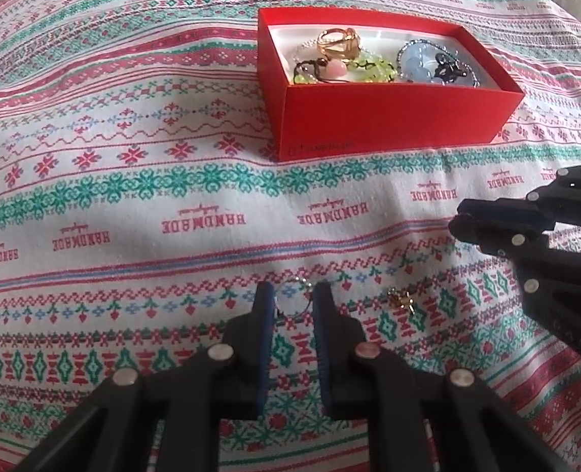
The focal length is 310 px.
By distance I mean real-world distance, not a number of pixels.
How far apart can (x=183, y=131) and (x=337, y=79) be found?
0.312 ft

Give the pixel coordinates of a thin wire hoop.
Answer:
(293, 301)

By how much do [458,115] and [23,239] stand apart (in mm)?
272

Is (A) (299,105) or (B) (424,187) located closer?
(A) (299,105)

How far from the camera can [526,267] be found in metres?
0.110

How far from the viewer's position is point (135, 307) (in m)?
0.130

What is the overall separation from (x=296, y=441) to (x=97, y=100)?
22.5 cm

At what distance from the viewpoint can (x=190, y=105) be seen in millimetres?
173

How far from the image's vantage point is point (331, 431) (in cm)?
10.9

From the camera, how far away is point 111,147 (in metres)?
0.152

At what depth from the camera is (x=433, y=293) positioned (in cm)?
14.8

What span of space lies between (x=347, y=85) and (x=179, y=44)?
0.156 metres

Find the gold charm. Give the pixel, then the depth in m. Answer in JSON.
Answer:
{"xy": [404, 300], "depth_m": 0.149}

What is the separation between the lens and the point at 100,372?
4.42 inches

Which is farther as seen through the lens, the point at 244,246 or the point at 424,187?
the point at 424,187

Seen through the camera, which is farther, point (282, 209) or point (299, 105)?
point (282, 209)

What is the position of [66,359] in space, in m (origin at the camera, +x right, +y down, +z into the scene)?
(-0.106, 0.061, 0.112)

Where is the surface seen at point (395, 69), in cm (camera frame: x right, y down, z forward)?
(6.9, -10.8, 17.5)

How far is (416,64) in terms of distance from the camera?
172 millimetres
